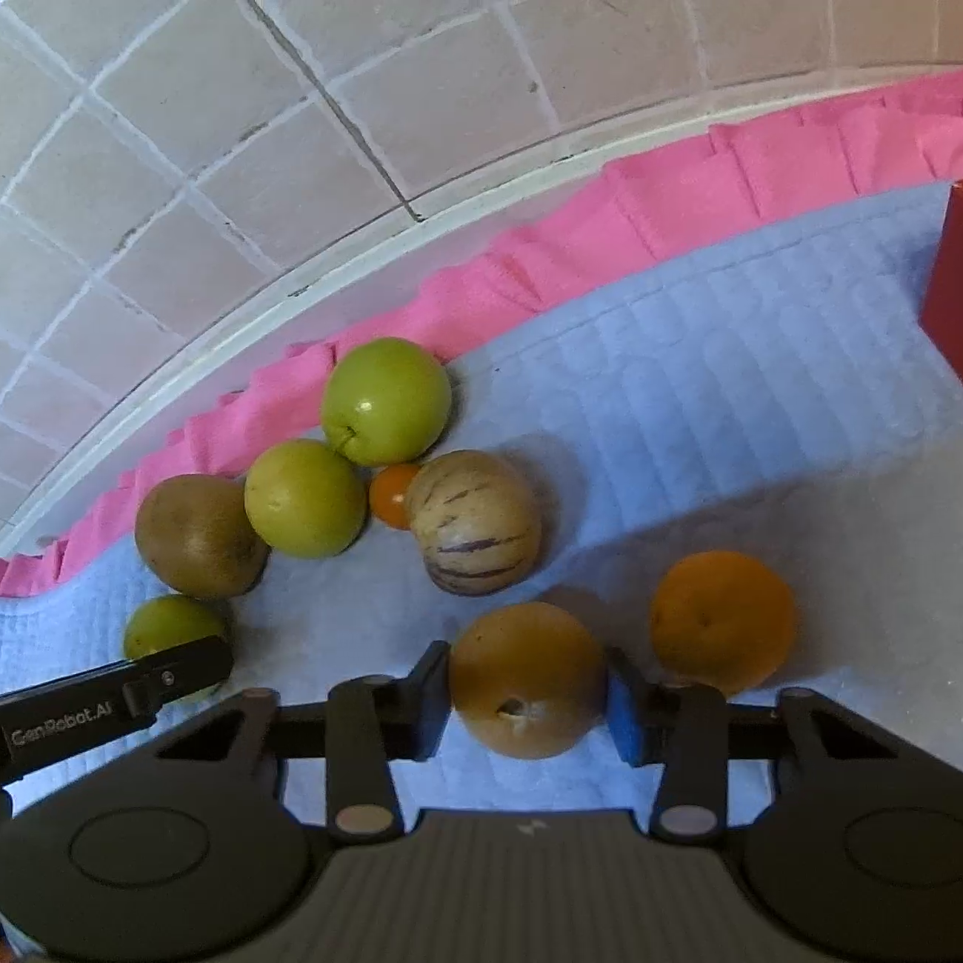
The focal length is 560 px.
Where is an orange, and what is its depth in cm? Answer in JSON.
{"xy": [721, 613], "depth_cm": 13.3}
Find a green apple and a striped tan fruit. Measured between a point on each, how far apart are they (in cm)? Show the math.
Green apple: pixel (388, 395), depth ≈ 18.2 cm
Striped tan fruit: pixel (471, 510), depth ≈ 15.6 cm
Difference in the image plane ≈ 5.1 cm
Depth difference = 18.2 - 15.6 = 2.6 cm
Straight-line distance = √(difference in the image plane² + depth difference²) = √(5.1² + 2.6²) = 5.7 cm
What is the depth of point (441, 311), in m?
0.225
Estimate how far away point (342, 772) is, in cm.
6.5
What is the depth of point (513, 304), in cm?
21.3
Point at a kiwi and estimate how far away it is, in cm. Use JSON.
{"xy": [199, 543], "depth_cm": 19.4}
